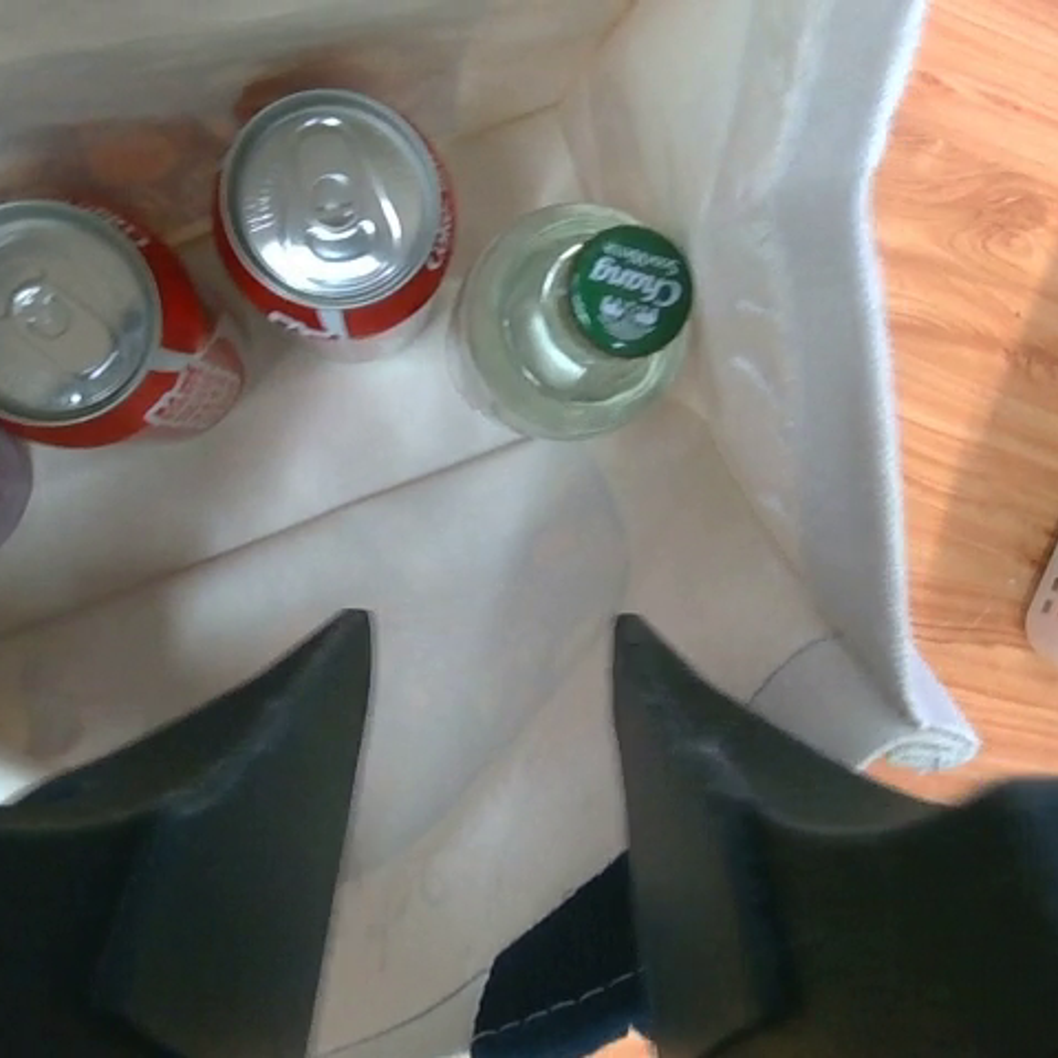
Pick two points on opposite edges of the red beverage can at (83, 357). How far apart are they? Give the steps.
Real size: about 6.1 cm
Edges: (83, 203), (83, 446)
Size in the image = 446 - 203 = 243 px
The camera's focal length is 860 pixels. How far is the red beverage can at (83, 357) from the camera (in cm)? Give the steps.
Distance from the camera = focal length * real size / size in the image = 860 * 6.1 / 243 = 21.6 cm
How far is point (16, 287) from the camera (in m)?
0.207
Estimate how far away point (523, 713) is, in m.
0.356
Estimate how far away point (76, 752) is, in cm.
32.9
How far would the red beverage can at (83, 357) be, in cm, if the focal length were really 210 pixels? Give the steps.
Distance from the camera = focal length * real size / size in the image = 210 * 6.1 / 243 = 5.3 cm
